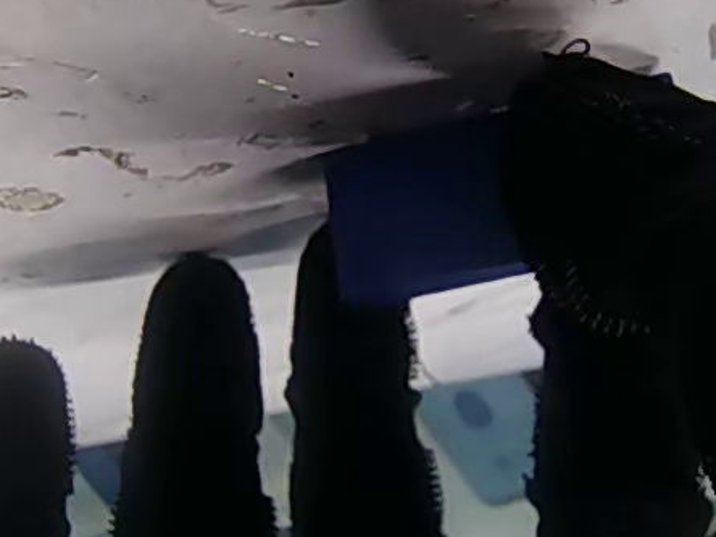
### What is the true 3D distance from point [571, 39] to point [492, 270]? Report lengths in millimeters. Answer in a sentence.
My estimate is 30 mm.

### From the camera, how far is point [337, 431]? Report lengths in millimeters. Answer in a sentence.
It's roughly 126 mm from the lens.

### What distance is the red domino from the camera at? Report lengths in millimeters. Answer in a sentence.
I can't see the red domino here.

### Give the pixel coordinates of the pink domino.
This photo doesn't show any pink domino.

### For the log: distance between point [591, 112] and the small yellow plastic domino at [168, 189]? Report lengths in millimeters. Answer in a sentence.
I can't tell, because I don't see any small yellow plastic domino.

